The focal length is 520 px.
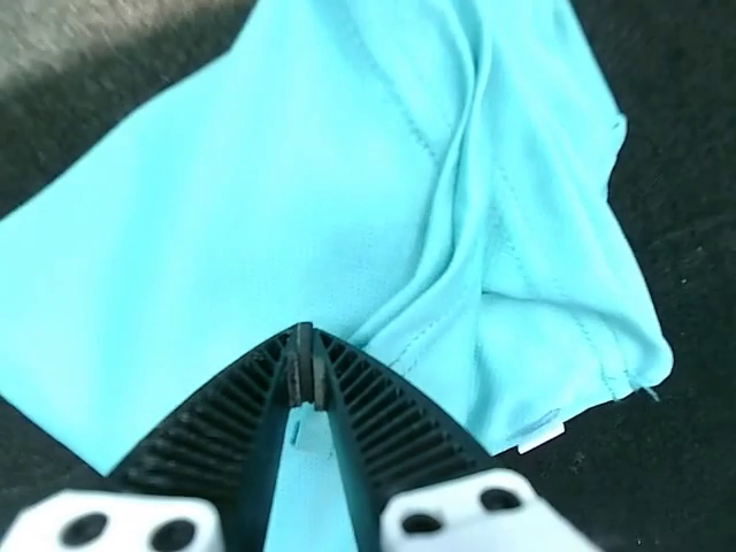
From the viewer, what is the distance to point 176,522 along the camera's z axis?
0.234ft

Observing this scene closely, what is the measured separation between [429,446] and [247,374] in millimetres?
42

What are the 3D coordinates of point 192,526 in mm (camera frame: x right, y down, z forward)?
(-22, 35, 71)

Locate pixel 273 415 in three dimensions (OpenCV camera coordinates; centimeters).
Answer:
(-1.7, 3.0, 10.7)

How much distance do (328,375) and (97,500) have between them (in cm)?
5.3

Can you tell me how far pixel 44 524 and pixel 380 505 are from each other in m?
0.047

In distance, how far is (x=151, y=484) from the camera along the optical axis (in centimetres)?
8.1

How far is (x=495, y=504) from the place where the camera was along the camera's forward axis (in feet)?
0.261

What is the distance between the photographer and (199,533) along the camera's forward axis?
7.0cm

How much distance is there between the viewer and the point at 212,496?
81mm

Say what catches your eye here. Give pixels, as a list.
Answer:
- shirt (265, 194)

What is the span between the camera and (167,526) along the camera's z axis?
0.071m

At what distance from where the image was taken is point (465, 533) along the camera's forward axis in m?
0.072

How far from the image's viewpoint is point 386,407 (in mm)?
102
